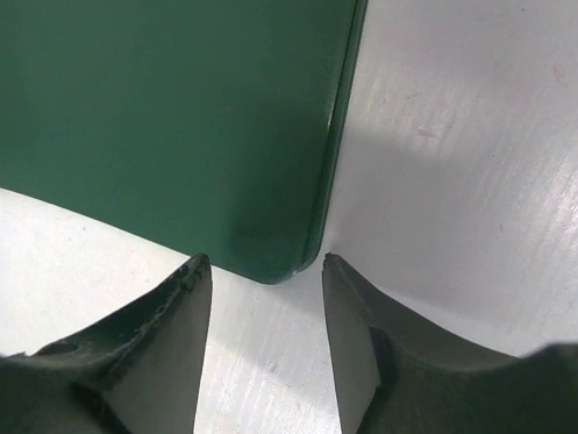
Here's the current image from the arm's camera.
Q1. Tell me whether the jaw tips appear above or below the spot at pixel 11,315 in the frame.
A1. In the frame, the jaw tips are above the spot at pixel 11,315.

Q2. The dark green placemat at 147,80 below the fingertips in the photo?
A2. No.

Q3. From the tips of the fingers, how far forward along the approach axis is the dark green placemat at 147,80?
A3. It's 64 mm.

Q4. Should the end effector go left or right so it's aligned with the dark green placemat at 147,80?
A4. From what I can see, left.

